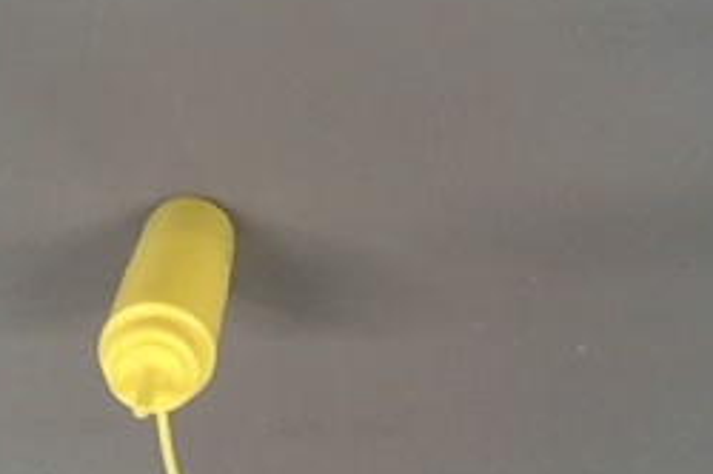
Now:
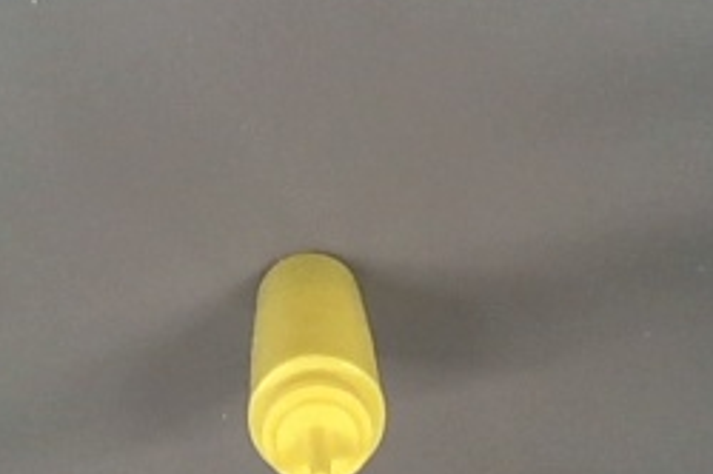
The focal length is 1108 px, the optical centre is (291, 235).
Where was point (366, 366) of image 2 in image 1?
[208, 319]
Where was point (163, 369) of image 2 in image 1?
[53, 272]
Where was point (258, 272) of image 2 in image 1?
[150, 205]
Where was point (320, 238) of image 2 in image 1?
[211, 186]
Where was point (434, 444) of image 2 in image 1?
[278, 380]
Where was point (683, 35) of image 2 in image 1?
[559, 77]
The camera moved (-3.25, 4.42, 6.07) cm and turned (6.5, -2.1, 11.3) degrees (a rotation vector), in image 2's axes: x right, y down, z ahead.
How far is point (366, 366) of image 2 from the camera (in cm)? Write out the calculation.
Same point in image 1: (208, 319)
Lens distortion: small
With the camera's turn undone = (208, 319) rotated by (-6.5, 2.1, -11.3) degrees = (278, 457)
Disparity in y = 457 - 366 = 91 px
Pixels from centre = 457 - 235 = 222 px
Depth = (focal length * move down - pixels from centre * move ahead) / disparity = (1108 * 4.42 - 222 * 6.07) / 91 = (4897.36 - 1347.54) / 91 = 3549.82 / 91 = 39.0 cm
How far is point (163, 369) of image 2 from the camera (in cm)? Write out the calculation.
Same point in image 1: (53, 272)
Lens distortion: small
With the camera's turn undone = (53, 272) rotated by (-6.5, 2.1, -11.3) degrees = (117, 440)
Disparity in y = 440 - 369 = 71 px
Pixels from centre = 440 - 235 = 205 px
Depth = (focal length * move down - pixels from centre * move ahead) / disparity = (1108 * 4.42 - 205 * 6.07) / 71 = (4897.36 - 1244.35) / 71 = 3653.01 / 71 = 51.5 cm
